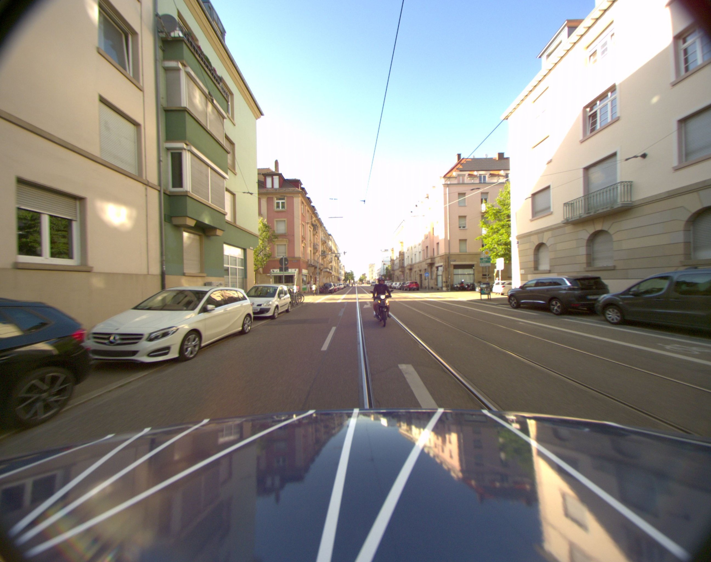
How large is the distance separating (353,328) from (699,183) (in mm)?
13266

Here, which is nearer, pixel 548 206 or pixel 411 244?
pixel 548 206

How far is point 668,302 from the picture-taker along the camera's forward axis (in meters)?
6.78

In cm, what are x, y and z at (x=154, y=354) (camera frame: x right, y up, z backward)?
(-378, -131, -467)

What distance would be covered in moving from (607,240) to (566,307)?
5626 mm

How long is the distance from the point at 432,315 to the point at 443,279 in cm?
2596

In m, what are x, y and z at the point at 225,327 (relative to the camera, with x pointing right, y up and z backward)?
(-3.57, -1.19, -6.77)

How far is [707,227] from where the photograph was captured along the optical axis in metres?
8.96

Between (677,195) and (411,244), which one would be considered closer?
(677,195)

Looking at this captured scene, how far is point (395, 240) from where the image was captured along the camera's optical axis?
3030 inches

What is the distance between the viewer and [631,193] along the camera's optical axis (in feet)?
36.6

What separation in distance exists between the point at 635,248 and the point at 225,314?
16.6m

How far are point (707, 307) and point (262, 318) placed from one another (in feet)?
43.9

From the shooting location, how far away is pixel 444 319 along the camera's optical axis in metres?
10.3

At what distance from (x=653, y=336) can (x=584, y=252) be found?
8.23 meters

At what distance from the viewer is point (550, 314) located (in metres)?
11.2

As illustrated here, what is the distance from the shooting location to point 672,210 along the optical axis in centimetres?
968

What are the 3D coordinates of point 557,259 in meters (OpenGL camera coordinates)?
(12.32, 1.49, -15.33)

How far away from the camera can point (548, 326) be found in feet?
27.4

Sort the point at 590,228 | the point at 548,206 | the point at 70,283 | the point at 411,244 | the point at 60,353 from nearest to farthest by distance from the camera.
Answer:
the point at 60,353 → the point at 70,283 → the point at 590,228 → the point at 548,206 → the point at 411,244

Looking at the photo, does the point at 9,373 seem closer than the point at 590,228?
Yes

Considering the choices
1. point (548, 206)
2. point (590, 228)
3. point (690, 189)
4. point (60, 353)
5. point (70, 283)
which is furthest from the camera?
point (548, 206)

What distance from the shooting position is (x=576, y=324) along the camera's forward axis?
8.83 metres
